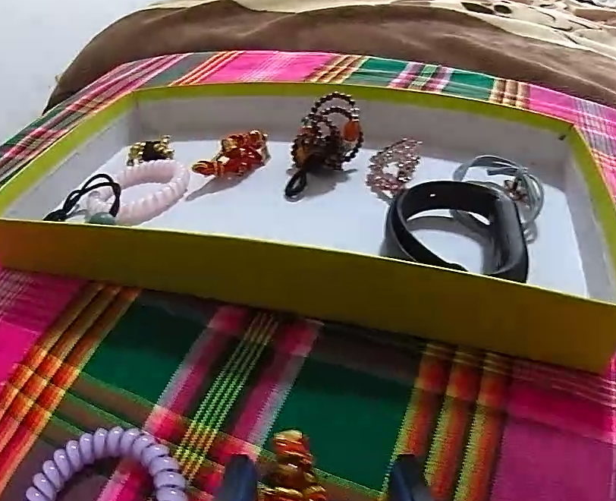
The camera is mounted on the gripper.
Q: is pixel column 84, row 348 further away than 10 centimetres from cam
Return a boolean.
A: true
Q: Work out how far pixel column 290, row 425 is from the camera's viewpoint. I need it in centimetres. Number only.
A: 13.2
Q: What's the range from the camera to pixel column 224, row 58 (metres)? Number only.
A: 0.445
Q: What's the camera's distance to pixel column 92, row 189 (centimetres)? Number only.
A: 23.4
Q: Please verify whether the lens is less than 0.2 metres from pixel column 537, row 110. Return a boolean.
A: false
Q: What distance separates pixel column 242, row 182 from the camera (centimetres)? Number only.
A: 23.9
